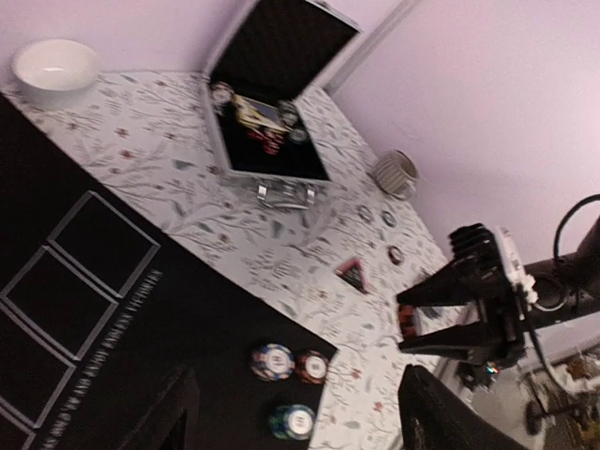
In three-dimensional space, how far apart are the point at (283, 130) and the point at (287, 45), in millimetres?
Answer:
Around 155 millimetres
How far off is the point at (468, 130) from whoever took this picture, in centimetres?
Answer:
Around 68.5 centimetres
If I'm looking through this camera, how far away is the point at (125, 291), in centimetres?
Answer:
Around 28.2 centimetres
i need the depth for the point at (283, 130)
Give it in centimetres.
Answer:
Around 56.5 centimetres
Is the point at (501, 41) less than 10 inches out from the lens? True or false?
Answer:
False
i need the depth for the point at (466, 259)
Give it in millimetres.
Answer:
Around 165 millimetres
